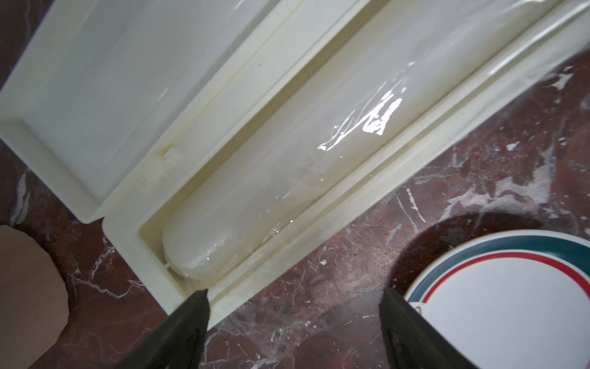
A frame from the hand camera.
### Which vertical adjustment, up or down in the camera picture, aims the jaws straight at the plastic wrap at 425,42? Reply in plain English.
The gripper should go up.

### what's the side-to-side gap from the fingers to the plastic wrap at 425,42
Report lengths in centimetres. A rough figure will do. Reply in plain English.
6 cm to the right.

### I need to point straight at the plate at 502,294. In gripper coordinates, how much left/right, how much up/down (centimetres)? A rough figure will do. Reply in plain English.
Move the gripper 17 cm to the right and 7 cm down.

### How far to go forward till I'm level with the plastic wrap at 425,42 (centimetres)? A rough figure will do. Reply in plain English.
Around 5 cm to go.

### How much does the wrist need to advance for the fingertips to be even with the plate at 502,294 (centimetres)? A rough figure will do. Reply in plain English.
That'd be 5 cm.

